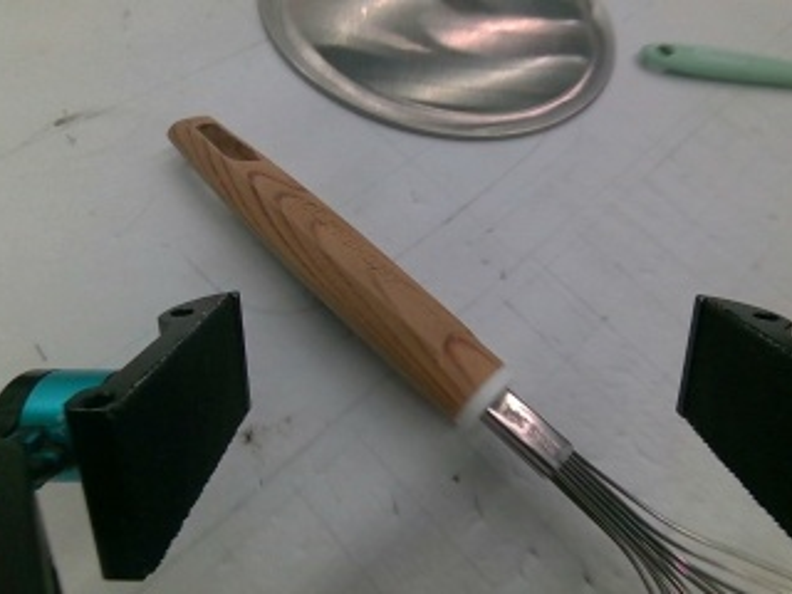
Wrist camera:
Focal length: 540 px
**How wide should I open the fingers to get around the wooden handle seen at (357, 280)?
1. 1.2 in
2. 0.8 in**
2

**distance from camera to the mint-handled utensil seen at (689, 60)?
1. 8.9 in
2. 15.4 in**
1

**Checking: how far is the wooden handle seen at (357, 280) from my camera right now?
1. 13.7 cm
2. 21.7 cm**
1

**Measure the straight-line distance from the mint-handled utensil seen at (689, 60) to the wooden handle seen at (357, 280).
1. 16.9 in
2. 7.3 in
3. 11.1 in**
2

